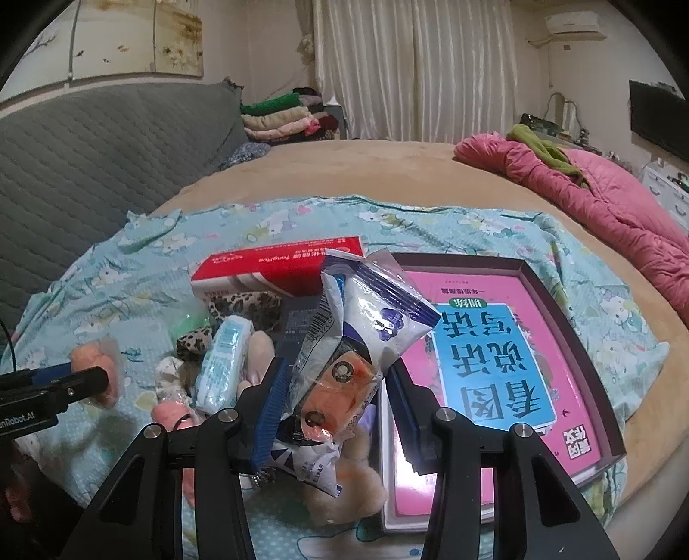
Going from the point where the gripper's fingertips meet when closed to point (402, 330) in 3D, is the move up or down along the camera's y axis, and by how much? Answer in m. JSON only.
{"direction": "up", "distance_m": 0.021}

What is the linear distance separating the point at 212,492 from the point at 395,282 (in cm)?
10.6

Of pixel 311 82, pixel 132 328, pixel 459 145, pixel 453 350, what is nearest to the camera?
pixel 453 350

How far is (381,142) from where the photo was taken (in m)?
1.415

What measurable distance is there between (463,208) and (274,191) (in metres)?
0.494

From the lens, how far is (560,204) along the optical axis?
57.7cm

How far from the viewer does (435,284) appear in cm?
32.2

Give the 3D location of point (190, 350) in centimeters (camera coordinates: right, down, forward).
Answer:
(-12.2, 4.5, 18.9)

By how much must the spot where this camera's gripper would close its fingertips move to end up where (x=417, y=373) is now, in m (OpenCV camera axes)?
(0.069, 0.034, 0.098)

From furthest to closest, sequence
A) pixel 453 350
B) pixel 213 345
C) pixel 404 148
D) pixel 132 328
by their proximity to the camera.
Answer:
pixel 404 148 > pixel 132 328 > pixel 453 350 > pixel 213 345

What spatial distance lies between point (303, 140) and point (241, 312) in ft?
5.998

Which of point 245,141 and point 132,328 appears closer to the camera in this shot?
point 132,328

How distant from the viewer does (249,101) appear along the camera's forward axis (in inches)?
81.80

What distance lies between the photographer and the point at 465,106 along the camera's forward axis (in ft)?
6.827

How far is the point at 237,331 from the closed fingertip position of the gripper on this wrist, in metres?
0.082

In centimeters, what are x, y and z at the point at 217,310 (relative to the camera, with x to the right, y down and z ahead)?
(-10.4, 1.3, 20.9)

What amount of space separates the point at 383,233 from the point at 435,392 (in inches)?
12.55

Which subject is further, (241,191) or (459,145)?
(459,145)

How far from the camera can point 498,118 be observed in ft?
6.904

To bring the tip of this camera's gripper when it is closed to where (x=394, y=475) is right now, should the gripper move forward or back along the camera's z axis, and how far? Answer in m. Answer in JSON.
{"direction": "forward", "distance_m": 0.024}

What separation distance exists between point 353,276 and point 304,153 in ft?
4.253

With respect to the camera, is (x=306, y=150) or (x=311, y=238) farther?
(x=306, y=150)

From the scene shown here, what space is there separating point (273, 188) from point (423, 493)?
0.774 metres

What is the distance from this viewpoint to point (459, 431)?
0.215 feet

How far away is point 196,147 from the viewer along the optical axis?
1001 millimetres

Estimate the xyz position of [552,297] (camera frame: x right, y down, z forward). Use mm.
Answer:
(261, 3, 250)

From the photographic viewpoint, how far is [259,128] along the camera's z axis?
155.0 cm
